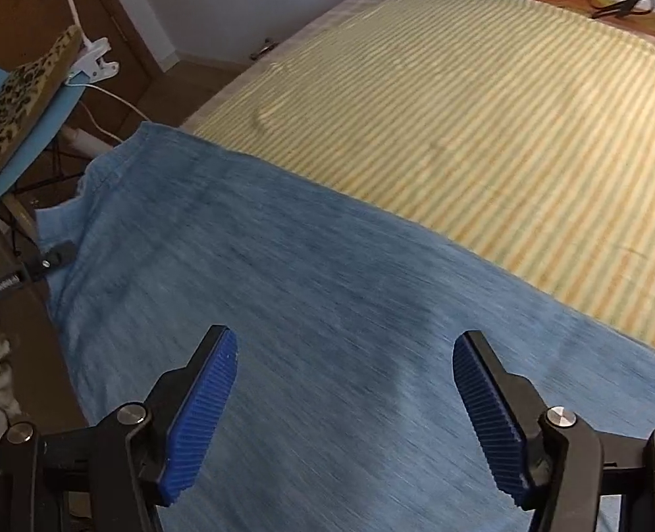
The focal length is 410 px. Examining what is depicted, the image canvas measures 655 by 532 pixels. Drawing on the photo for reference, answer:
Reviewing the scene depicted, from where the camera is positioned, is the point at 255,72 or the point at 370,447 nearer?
the point at 370,447

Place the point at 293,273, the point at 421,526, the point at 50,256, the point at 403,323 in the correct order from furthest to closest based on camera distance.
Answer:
the point at 50,256 > the point at 293,273 > the point at 403,323 > the point at 421,526

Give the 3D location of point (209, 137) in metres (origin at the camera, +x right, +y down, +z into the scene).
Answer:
(-0.120, -0.127, 0.384)

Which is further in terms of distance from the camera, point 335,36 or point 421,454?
point 335,36

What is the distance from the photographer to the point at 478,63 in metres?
0.31

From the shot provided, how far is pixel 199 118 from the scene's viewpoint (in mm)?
424

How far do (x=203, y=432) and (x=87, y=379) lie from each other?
23.5 centimetres

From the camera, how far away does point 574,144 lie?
0.772ft

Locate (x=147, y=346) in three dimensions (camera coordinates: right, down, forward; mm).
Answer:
(-122, 57, 256)

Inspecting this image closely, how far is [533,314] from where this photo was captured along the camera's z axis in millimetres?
175

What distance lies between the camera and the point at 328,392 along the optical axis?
0.19 meters

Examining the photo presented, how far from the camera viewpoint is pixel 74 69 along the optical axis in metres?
0.55

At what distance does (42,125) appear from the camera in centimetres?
51.7

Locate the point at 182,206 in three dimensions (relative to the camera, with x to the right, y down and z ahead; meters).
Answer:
(-0.121, -0.047, 0.320)

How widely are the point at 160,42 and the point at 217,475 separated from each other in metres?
1.68

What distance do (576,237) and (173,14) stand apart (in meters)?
1.52

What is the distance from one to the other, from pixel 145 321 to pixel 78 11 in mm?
1447

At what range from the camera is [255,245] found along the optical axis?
0.27 metres

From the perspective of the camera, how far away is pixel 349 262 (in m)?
0.23

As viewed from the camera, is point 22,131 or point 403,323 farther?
point 22,131

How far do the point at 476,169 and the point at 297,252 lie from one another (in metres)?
0.13

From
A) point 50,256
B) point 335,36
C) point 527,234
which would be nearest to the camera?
point 527,234

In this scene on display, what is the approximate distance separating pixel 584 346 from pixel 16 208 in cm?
82.3
